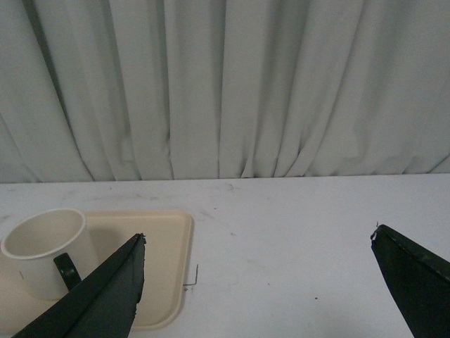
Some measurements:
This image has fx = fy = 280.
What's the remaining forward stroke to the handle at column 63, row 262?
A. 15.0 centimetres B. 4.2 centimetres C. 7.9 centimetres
A.
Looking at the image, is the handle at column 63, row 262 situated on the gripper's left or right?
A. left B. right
A.
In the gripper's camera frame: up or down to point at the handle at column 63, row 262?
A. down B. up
A.
